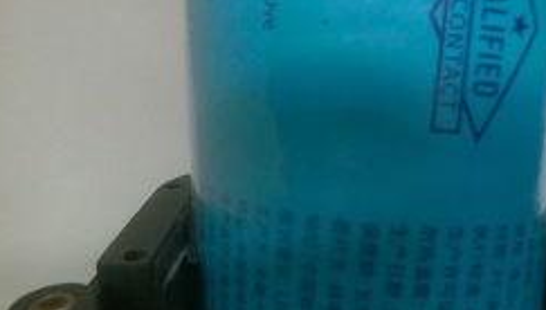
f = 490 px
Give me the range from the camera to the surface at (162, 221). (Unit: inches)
3.2 inches

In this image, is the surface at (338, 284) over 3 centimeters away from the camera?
yes

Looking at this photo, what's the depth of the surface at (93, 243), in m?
0.165 meters

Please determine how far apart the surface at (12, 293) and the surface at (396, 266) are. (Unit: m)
0.144 meters

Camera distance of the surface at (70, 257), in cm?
16.4 centimeters

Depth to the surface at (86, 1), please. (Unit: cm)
17.6 centimeters

